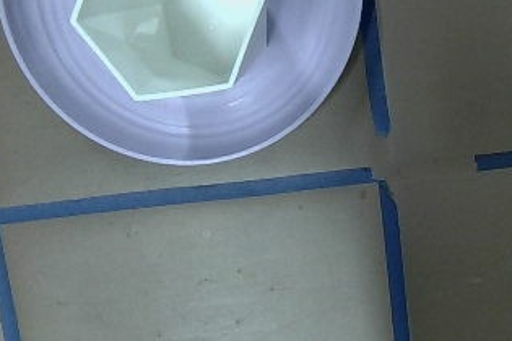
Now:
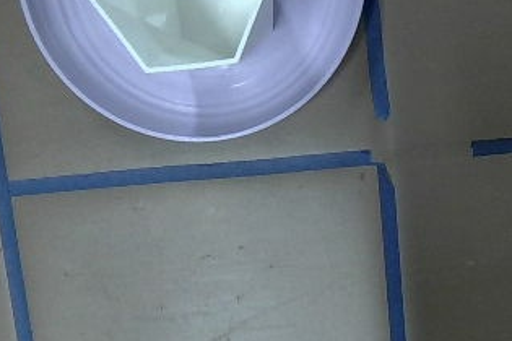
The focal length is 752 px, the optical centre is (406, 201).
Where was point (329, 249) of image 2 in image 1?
[330, 270]
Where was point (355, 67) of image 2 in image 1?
[353, 81]
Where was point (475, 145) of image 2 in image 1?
[479, 159]
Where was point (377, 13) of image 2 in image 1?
[375, 26]
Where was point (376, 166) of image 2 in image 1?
[377, 183]
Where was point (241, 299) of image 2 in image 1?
[241, 324]
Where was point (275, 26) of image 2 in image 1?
[269, 41]
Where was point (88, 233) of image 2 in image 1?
[81, 260]
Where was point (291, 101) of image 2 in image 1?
[288, 119]
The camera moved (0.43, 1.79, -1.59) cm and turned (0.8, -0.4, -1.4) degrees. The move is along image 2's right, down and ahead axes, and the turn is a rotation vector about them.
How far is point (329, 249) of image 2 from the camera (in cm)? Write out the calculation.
Match in image 1: (330, 270)
Lens distortion: small
Corrected for the turn = (330, 270) rotated by (-0.8, 0.4, 1.4) degrees = (333, 279)
Disparity in y = 279 - 249 = 30 px
Pixels from centre = 279 - 201 = 78 px
Depth = (focal length × move down - pixels from centre × move ahead) / disparity = (752 × 1.79 - 78 × (-1.59)) / 30 = (1346.08 - (-124.02)) / 30 = 1470.1 / 30 = 49.0 cm
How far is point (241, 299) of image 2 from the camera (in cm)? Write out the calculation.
Match in image 1: (241, 324)
Lens distortion: small
Corrected for the turn = (241, 324) rotated by (-0.8, 0.4, 1.4) degrees = (243, 331)
Disparity in y = 331 - 299 = 32 px
Pixels from centre = 331 - 201 = 130 px
Depth = (focal length × move down - pixels from centre × move ahead) / disparity = (752 × 1.79 - 130 × (-1.59)) / 32 = (1346.08 - (-206.7)) / 32 = 1552.78 / 32 = 48.5 cm
